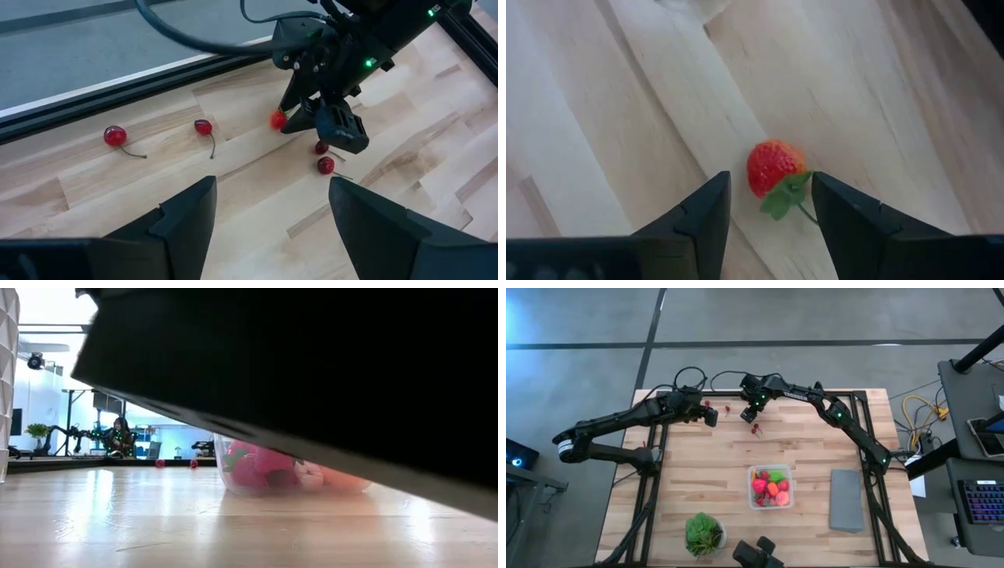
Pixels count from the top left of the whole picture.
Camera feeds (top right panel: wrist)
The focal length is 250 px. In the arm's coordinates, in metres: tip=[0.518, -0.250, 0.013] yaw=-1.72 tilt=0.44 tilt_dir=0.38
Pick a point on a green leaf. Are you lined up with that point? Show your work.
Green leaf: at (779, 199)
Where the gripper would land: (779, 180)
Offset right in the picture: about -0.001 m
Offset up in the picture: about -0.008 m
Picture right, in the arm's axes = (cos(yaw), sin(yaw)) = (cos(-1.72), sin(-1.72)) = (-0.149, -0.989)
Picture up, in the arm's axes = (-sin(yaw), cos(yaw)) = (0.989, -0.149)
Move = offset right * picture right + offset up * picture up = -0.001 * (-0.149, -0.989) + (-0.008) * (0.989, -0.149) = (-0.008, 0.002) m
Target = tip + move = (0.518, -0.250) + (-0.008, 0.002) = (0.510, -0.248) m
Distance to move = sqrt((-0.008)^2 + 0.002^2) = 0.008 m
Lined up (within 0.02 m)? 0.008 < 0.02, so yes
